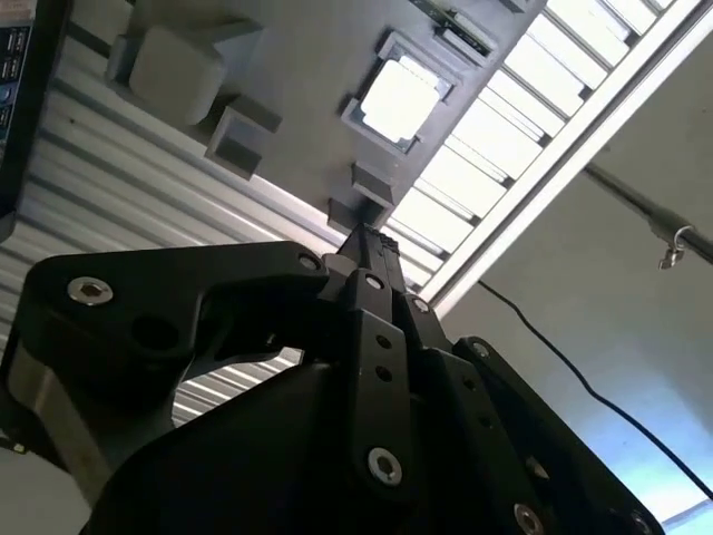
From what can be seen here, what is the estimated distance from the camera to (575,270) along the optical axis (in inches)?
53.80

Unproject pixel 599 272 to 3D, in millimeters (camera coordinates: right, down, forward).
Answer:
(766, 19, 1373)

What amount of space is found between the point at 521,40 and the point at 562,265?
119.8 centimetres

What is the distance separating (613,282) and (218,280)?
1560mm

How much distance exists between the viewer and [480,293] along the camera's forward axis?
1417 millimetres

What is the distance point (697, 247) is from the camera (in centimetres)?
44.5

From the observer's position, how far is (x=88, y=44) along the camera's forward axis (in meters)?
0.290

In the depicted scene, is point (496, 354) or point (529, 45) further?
point (529, 45)

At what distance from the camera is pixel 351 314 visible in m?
0.097

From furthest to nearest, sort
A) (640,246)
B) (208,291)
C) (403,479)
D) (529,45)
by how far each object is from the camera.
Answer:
(640,246) → (529,45) → (208,291) → (403,479)

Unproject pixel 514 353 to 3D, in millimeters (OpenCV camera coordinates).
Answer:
(558, 307, 1547)

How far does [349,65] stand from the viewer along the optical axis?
0.294 m

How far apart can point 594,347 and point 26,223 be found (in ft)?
5.425

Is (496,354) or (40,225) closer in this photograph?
(496,354)

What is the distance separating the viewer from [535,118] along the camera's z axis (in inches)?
12.60

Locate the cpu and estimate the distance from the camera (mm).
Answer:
(400, 99), 291 mm

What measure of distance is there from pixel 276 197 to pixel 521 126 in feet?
0.633

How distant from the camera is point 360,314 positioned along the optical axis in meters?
0.094
